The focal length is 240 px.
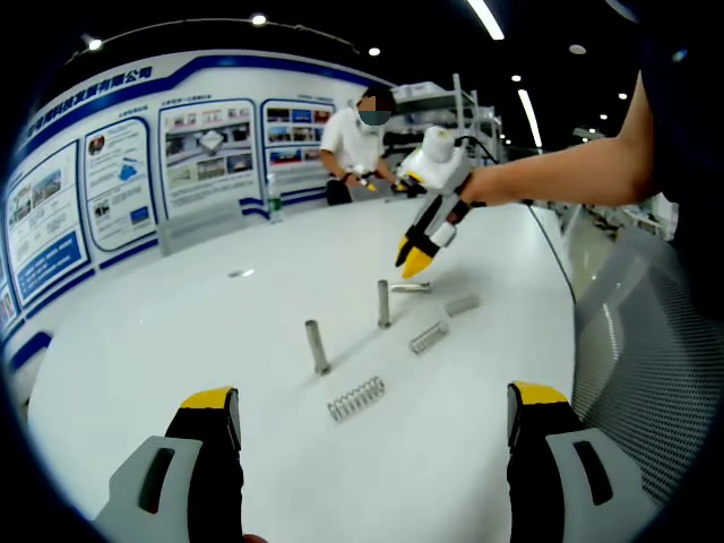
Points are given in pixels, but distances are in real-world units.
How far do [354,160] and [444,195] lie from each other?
1325mm

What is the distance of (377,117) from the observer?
1.233 m

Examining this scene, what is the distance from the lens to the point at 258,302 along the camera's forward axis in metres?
0.350

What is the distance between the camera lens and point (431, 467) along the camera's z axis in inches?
4.86

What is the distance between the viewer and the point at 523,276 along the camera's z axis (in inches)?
14.71

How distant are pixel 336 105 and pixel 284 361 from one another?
9.497ft

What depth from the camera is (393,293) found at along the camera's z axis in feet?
1.164

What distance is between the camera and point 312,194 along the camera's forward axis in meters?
2.391

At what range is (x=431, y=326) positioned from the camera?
0.275 metres

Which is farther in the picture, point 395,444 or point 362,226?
point 362,226

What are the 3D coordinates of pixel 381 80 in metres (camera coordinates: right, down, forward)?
(0.179, -2.791, 2.559)

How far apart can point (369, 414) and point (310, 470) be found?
67 mm

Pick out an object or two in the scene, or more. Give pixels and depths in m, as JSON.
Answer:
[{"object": "person", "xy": [353, 140], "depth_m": 1.358}]

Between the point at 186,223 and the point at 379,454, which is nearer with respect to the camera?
the point at 379,454

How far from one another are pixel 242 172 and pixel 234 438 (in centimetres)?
226.1

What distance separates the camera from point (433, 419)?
0.162 m

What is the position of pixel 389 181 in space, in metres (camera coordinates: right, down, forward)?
(0.147, -0.689, 1.620)

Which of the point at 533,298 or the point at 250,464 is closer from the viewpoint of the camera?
the point at 250,464
